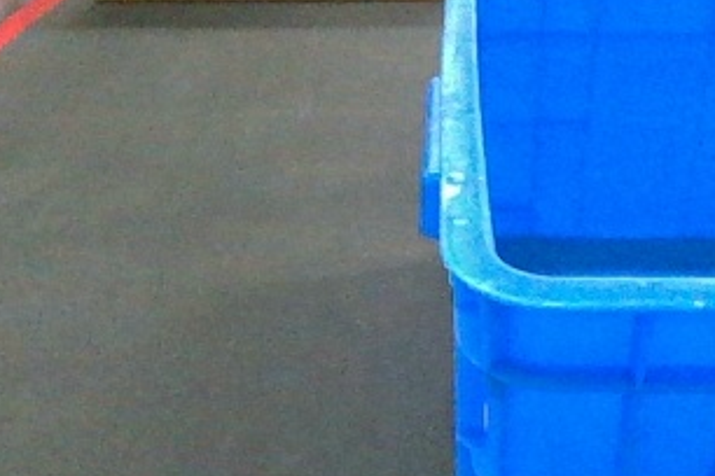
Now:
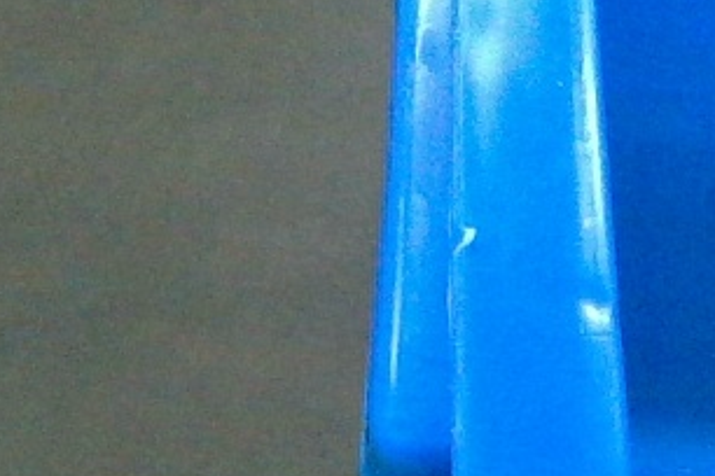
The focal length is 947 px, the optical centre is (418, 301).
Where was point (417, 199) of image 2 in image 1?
moved
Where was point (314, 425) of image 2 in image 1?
[376, 263]
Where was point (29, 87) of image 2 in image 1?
[92, 95]
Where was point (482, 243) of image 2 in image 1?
moved
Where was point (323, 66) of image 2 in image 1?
[338, 73]
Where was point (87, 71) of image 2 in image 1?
[139, 83]
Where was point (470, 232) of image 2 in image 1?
moved
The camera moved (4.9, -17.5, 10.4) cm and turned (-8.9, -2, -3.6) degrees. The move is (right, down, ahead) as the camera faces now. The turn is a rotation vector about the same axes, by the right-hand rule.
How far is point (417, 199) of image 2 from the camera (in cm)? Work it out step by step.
Match in image 1: it moved, so can't triangulate
Estimated depth ≈ 10.0 cm
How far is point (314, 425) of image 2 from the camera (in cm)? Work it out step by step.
Match in image 1: (376, 263)
Lens distortion: small
Without the rotation = (376, 263) rotated by (8.9, 2, 3.6) degrees = (416, 112)
Shift in y = 112 - 425 = -313 px
Pixels from centre = 112 - 301 = -189 px
Depth = (focal length · move down - pixels from centre · move ahead) / shift = (947 · (-17.5) - (-189) · 10.4) / (-313) = (-16572.5 - (-1965.6)) / (-313) = -14606.9 / (-313) = 46.7 cm
